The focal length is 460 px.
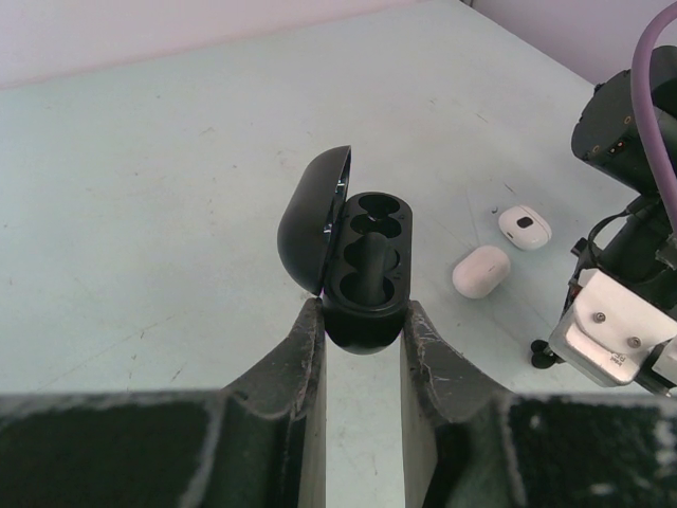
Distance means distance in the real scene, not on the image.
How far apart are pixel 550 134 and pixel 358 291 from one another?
1.929ft

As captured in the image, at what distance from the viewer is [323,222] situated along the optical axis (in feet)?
0.40

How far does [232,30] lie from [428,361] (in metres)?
0.71

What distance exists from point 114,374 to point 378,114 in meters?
0.43

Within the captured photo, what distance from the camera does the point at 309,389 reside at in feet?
0.26

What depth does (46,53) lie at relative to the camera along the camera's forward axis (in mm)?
572

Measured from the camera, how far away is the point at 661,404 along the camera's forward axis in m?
0.03

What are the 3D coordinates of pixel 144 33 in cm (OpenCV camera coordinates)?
(-25.3, -29.0, 61.7)

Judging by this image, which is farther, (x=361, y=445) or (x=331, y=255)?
(x=361, y=445)

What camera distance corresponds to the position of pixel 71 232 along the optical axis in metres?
0.45

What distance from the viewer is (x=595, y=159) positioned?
24.1cm

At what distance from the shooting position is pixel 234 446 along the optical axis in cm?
4.0

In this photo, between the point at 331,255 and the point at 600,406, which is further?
the point at 331,255

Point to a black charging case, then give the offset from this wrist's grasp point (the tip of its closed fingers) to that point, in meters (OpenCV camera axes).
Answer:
(366, 275), offset (-0.003, -0.012, -0.026)

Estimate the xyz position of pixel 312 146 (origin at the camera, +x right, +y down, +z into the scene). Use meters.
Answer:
(-0.030, -0.128, 0.547)

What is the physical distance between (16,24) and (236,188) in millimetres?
315

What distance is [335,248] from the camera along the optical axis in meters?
0.13

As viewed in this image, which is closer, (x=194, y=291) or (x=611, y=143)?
(x=611, y=143)
